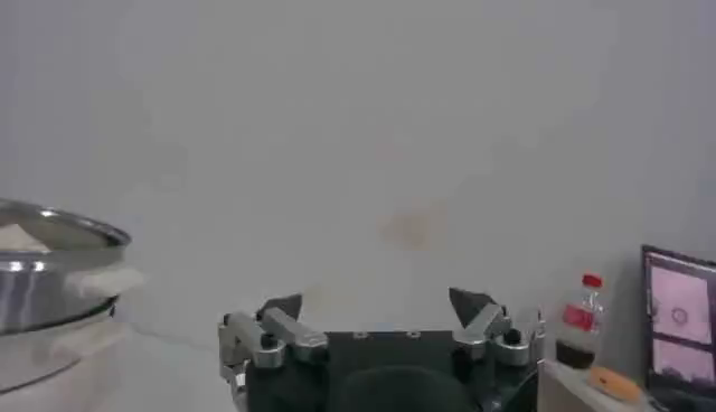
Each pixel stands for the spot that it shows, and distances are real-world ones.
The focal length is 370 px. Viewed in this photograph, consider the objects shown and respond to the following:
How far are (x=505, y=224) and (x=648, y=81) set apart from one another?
0.381 meters

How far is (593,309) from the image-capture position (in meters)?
0.627

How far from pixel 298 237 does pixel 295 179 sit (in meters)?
0.111

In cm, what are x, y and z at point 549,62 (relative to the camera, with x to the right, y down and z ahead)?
(35.5, -27.9, 67.8)

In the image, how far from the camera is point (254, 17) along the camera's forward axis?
0.690 meters

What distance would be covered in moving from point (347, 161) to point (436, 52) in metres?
0.264

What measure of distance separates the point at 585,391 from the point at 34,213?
842mm

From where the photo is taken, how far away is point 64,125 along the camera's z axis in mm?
705

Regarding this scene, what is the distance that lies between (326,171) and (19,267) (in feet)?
1.520

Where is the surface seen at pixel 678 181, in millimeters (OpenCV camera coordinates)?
(608, -56, 689)

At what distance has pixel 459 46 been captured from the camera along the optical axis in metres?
0.679

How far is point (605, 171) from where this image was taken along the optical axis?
68.7 centimetres

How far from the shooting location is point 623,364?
0.694m

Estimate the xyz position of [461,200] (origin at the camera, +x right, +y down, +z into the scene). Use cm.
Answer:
(19.1, -1.9, 69.2)

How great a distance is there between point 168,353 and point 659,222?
0.945 meters

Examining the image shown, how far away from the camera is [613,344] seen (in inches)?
27.39

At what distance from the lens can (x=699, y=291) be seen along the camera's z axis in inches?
25.83

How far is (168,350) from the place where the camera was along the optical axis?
64.7 cm
